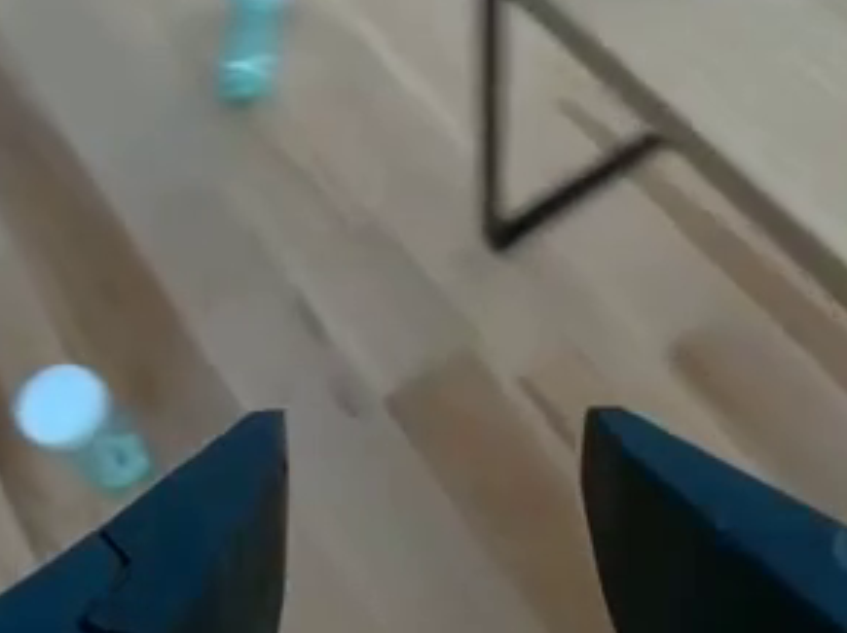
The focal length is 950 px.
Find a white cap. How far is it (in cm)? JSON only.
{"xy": [59, 409], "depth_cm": 28.9}
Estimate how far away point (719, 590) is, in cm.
7.5
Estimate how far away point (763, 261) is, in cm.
35.6
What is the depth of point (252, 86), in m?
0.416
